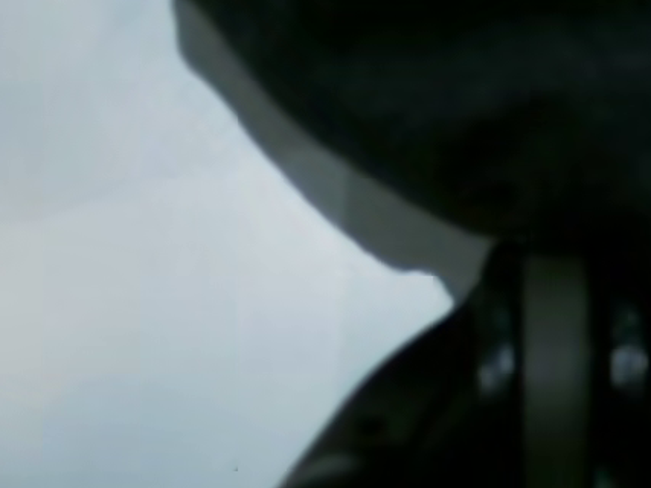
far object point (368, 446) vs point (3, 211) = point (3, 211)
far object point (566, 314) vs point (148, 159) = point (148, 159)
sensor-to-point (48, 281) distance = 124 millimetres
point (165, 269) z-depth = 122 millimetres
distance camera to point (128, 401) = 122 millimetres
